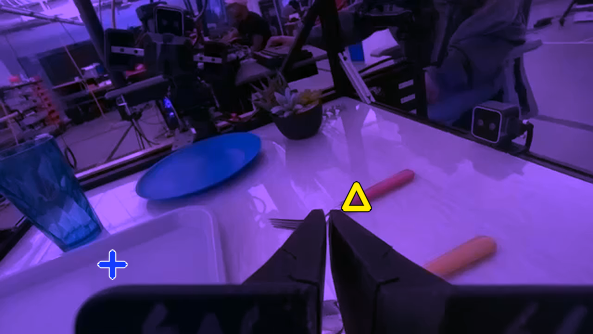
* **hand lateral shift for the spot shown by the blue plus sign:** 22.5 centimetres to the left
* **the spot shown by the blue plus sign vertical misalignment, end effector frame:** 16.3 centimetres down
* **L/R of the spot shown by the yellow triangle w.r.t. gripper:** right
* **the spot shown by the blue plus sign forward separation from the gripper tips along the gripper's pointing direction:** 18.6 centimetres
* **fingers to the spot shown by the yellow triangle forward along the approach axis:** 20.3 centimetres
